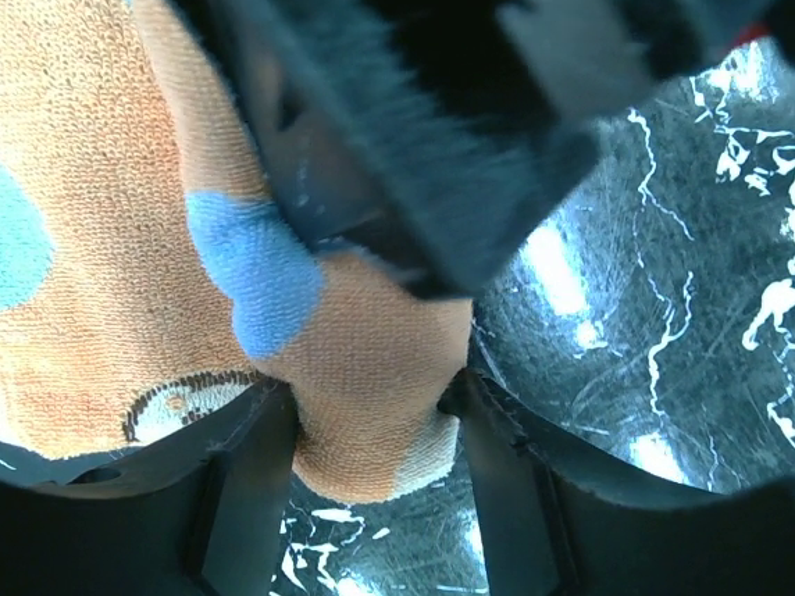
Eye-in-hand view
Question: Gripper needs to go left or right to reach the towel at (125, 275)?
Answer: left

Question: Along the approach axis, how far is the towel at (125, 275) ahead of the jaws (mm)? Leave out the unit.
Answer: 13

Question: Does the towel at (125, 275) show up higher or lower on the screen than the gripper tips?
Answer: higher

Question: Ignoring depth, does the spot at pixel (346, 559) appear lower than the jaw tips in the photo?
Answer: yes

